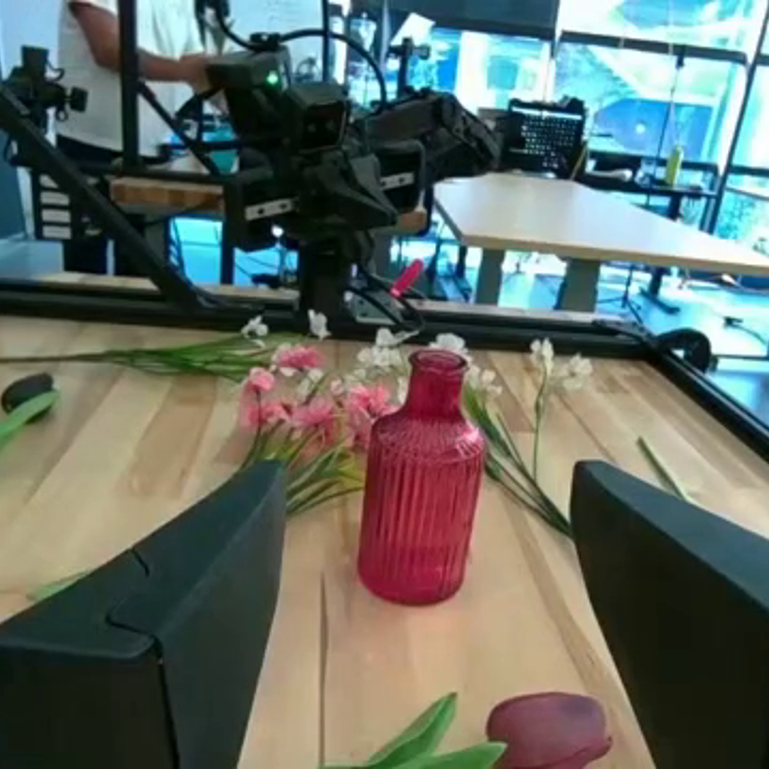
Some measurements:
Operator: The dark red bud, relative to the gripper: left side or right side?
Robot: right
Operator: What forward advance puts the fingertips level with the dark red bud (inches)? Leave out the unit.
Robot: 4.0
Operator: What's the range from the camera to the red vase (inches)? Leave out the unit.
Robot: 13.2
